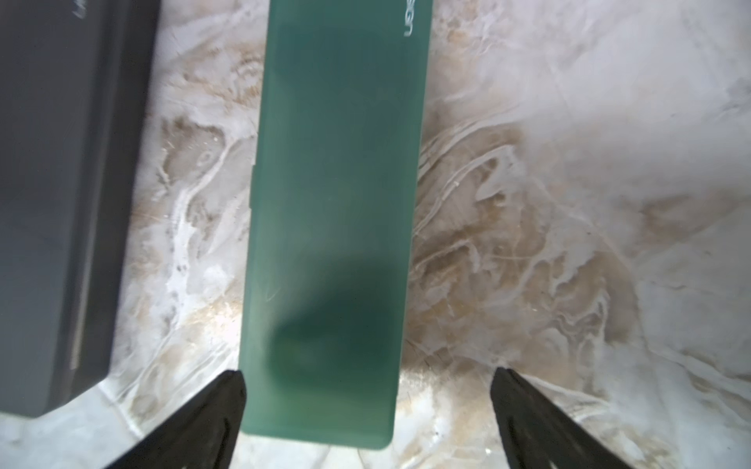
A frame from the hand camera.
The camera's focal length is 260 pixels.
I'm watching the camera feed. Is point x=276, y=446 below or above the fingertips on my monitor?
below
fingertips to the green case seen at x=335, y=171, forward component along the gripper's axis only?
4.5 cm
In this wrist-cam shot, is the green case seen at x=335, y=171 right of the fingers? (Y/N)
N
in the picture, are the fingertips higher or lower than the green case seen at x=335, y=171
lower
